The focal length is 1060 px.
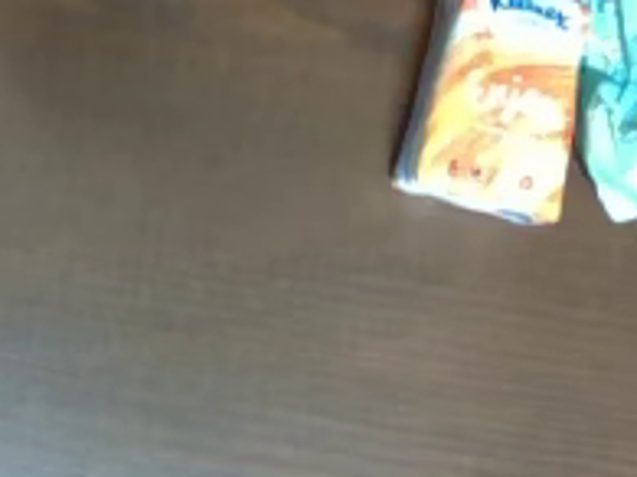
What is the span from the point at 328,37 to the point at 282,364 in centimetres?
11.1

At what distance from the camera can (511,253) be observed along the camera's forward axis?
377mm

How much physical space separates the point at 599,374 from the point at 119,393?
0.167m

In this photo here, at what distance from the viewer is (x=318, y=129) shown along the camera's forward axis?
36.1cm

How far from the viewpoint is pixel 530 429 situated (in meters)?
0.377

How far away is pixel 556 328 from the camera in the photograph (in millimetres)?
380

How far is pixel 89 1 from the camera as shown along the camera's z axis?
34.3 cm

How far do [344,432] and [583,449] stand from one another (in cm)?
8.5

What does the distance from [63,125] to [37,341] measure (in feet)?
0.231

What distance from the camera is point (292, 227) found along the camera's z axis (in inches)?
14.08

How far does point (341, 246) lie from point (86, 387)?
9.7 centimetres

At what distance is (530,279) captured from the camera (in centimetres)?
37.8

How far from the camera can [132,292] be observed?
344 millimetres

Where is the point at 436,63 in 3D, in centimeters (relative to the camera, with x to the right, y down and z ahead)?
(3.6, -5.6, 34.5)

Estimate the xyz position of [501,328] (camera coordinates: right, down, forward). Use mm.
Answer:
(61, 31, 375)

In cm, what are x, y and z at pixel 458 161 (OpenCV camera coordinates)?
(4.3, -2.4, 33.9)

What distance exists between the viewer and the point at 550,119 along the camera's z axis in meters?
0.345

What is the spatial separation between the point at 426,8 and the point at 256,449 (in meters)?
0.161
